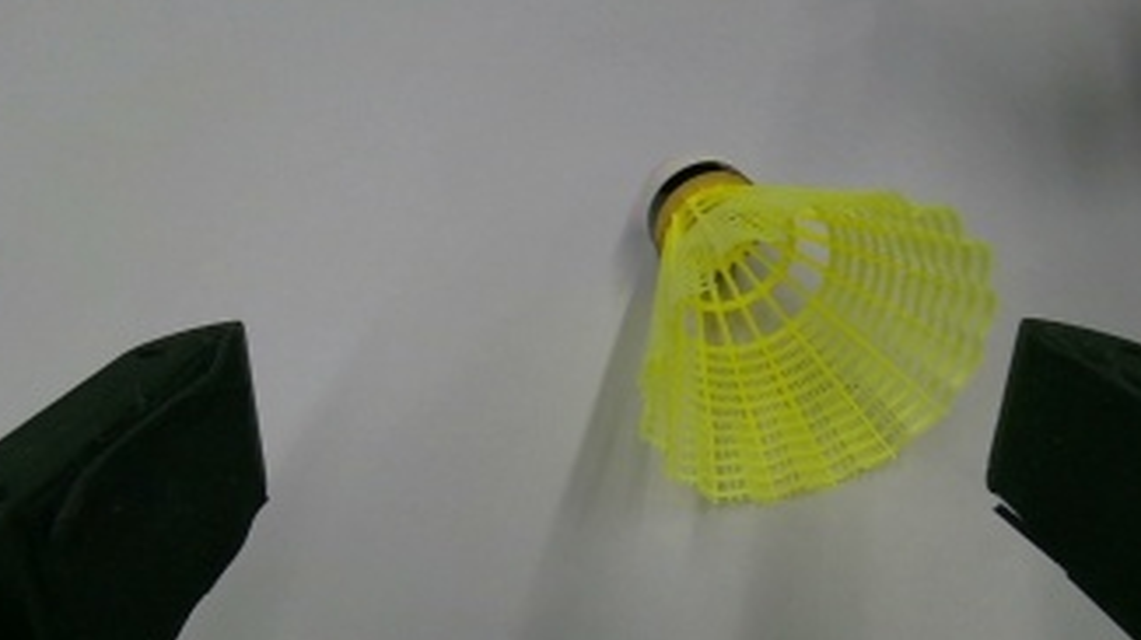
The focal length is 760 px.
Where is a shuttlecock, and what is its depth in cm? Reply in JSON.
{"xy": [806, 347], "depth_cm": 16.8}
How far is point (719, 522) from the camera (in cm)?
15.0
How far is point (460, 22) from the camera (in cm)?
27.1
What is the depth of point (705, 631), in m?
0.138
